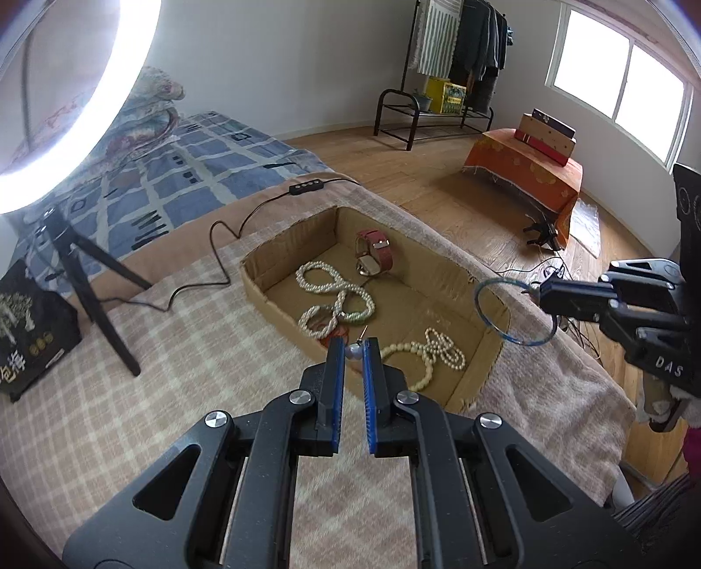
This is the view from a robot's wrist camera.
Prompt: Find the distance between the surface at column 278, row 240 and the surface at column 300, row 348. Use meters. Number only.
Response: 0.126

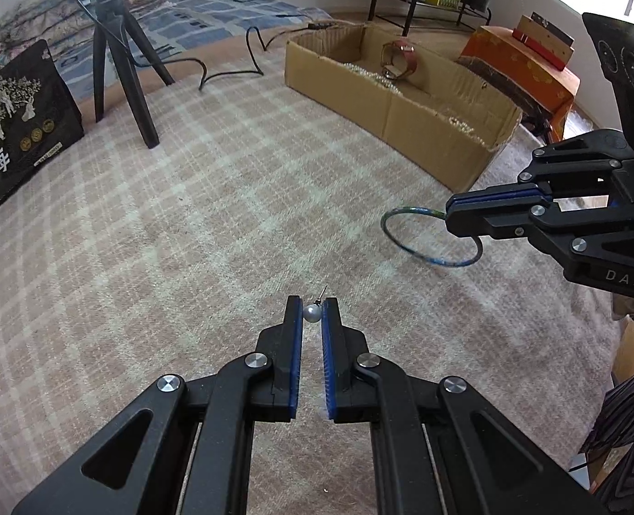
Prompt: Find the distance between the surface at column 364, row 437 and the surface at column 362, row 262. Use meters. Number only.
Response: 0.122

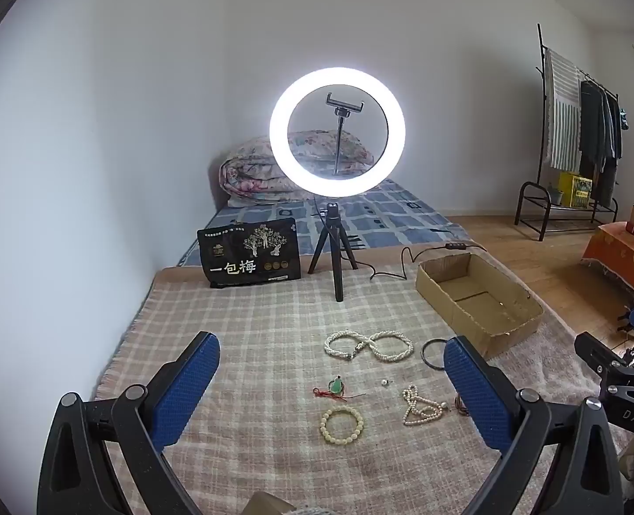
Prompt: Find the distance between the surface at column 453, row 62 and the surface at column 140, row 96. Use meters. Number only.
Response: 1.928

